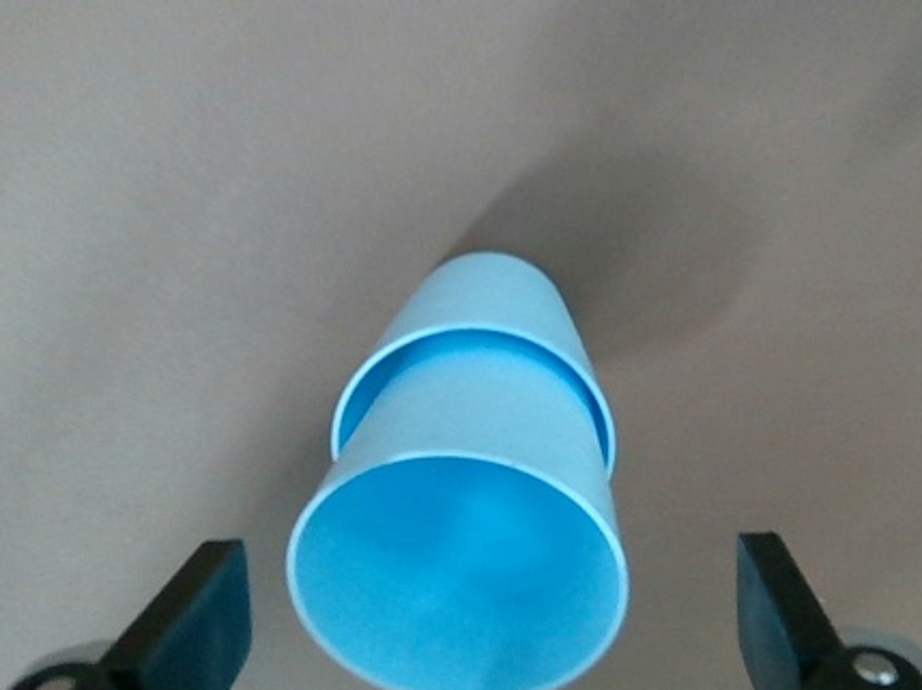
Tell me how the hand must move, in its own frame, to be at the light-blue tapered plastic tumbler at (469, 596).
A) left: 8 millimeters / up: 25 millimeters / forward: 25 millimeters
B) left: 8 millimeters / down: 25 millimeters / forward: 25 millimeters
B) left: 8 millimeters / down: 25 millimeters / forward: 25 millimeters

